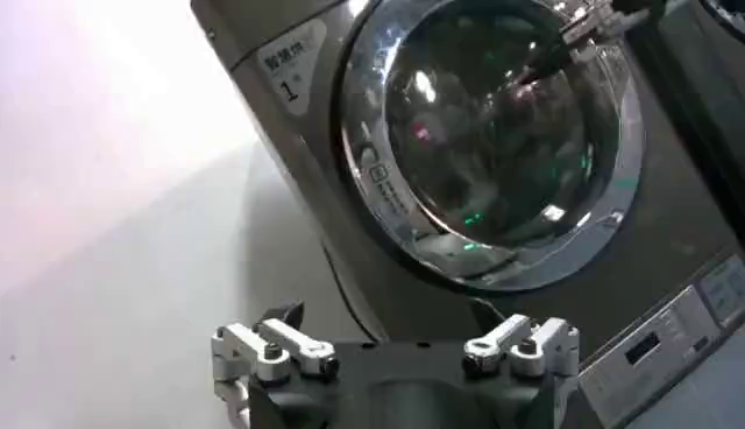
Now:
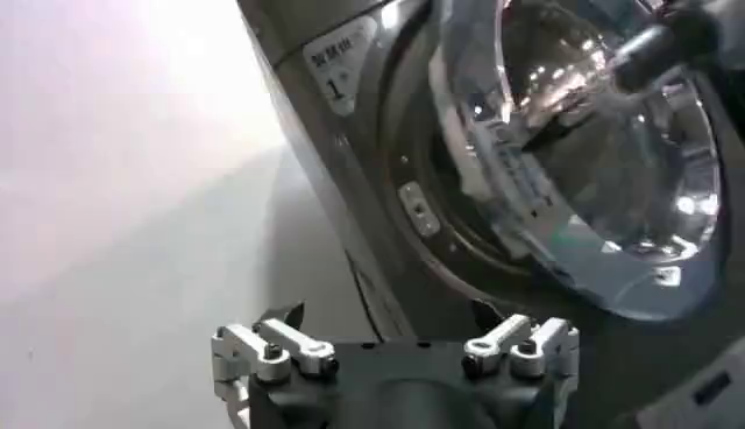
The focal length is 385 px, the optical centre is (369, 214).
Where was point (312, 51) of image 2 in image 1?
[266, 55]
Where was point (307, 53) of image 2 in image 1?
[261, 56]
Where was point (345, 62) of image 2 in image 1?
[297, 64]
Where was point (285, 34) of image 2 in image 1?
[239, 39]
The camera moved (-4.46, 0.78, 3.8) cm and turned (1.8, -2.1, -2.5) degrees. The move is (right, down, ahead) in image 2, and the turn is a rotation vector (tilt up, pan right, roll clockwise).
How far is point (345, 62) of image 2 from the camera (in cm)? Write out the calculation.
Same point in image 1: (297, 64)
Lens distortion: small
Without the rotation = (297, 64) rotated by (-1.8, 2.1, 2.5) degrees = (318, 76)
Parallax in x = 318 - 345 = -27 px
Pixels from centre = 318 - 369 = -51 px
Depth = (focal length * move right - pixels from centre * move ahead) / parallax = (385 * (-4.46) - (-51) * 3.8) / (-27) = (-1717.1 - (-193.8)) / (-27) = -1523.3 / (-27) = 56.4 cm
